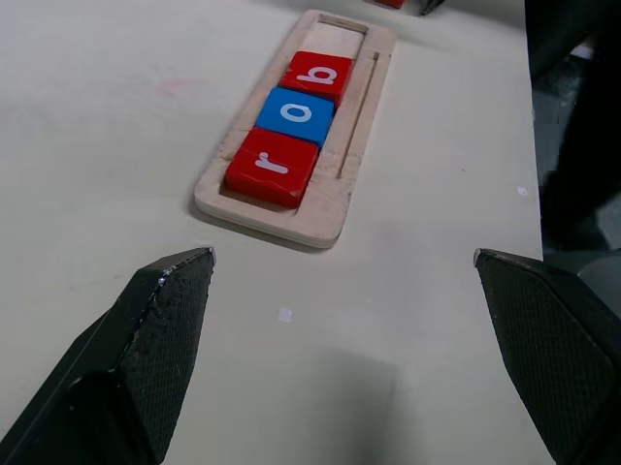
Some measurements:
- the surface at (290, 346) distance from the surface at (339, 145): 0.095 metres
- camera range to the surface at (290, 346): 0.128 metres
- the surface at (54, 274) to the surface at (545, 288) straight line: 0.146 metres
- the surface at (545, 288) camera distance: 0.072 metres
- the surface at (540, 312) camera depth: 0.073 metres
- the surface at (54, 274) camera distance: 0.131 metres
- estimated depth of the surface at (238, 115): 0.187 metres
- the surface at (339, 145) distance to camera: 0.177 metres
